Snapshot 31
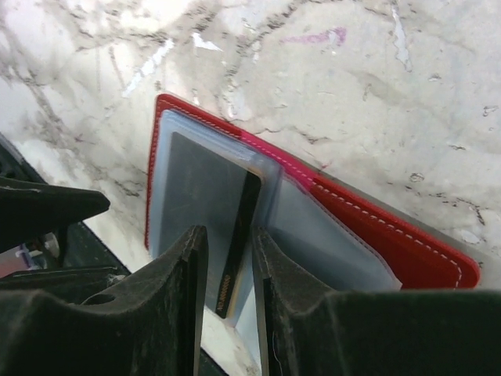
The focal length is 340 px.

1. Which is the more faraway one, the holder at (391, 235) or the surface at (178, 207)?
surface at (178, 207)
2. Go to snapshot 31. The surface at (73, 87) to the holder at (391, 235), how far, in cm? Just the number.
23.8
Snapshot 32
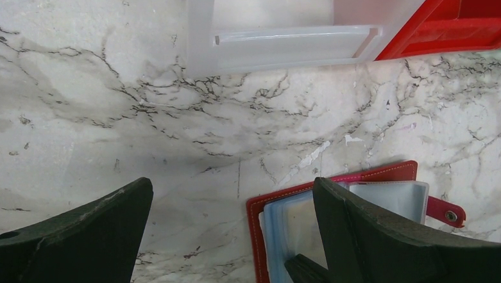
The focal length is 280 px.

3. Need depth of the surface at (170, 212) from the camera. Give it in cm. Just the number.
19.5
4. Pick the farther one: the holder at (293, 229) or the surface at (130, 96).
holder at (293, 229)
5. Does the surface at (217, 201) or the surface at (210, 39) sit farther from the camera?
surface at (217, 201)
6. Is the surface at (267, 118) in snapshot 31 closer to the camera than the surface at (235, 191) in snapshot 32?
yep
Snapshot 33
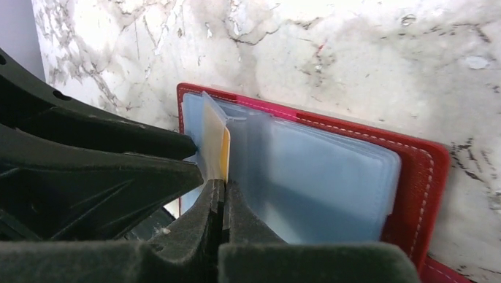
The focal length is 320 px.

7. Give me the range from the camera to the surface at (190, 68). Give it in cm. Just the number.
19.6
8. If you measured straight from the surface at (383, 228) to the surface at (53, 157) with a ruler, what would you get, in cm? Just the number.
13.7
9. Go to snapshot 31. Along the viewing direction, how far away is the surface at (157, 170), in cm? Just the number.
18.0
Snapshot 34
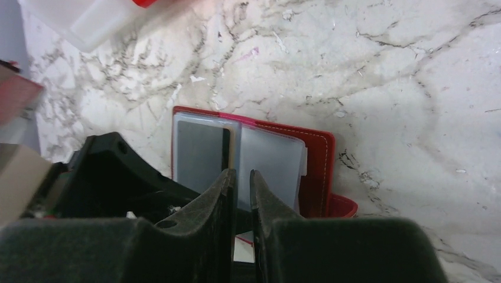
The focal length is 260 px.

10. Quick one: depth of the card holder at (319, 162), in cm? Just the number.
16.0
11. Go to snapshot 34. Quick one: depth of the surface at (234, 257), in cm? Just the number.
22.6
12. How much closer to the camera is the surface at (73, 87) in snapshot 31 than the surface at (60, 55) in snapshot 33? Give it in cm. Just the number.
18.2
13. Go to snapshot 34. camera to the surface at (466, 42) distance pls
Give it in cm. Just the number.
11.7
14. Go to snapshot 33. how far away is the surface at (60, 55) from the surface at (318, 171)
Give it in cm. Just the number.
43.8
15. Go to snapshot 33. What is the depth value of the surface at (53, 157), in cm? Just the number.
13.3
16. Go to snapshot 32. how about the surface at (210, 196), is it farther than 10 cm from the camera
yep
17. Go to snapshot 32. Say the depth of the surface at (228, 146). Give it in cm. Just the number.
19.7
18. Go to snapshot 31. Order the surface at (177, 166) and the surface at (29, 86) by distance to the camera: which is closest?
surface at (177, 166)
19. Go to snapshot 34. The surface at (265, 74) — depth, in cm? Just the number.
18.4
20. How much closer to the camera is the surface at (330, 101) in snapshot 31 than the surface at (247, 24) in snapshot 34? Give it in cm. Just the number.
6.4
